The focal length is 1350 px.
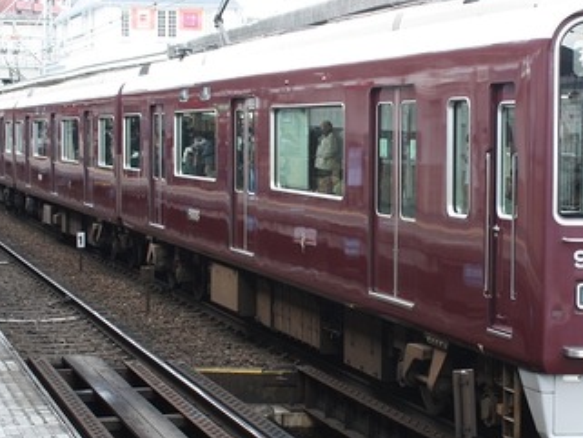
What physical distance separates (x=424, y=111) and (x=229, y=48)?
19.9 feet

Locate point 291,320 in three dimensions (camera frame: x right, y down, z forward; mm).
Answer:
(2, 960, 12792)

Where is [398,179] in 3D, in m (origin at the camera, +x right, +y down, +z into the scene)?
(0.74, -0.28, 9.33)

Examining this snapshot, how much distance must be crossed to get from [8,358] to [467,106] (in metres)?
4.98

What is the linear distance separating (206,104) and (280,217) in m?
2.79

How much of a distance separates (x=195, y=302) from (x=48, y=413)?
23.1 ft

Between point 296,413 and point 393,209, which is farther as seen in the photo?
point 296,413

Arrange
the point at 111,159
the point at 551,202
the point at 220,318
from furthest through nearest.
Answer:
the point at 111,159
the point at 220,318
the point at 551,202

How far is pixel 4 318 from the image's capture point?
1511 cm

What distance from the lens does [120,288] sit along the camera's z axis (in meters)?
18.2

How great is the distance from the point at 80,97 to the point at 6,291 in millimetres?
5361

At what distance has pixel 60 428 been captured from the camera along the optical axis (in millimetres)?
8834

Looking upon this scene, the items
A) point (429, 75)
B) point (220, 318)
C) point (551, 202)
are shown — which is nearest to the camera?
point (551, 202)

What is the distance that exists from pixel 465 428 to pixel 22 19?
2115 inches

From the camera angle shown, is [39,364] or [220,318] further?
[220,318]

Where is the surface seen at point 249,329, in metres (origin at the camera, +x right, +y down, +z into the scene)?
(-0.43, 1.16, 14.23)

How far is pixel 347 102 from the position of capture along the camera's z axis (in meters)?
10.1

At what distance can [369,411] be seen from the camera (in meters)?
10.4

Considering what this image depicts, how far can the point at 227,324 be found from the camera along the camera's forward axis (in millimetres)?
14804

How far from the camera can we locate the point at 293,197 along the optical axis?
11.6m

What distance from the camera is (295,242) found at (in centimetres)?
1160

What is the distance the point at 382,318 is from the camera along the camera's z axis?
1029 cm

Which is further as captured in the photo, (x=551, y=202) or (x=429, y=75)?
(x=429, y=75)
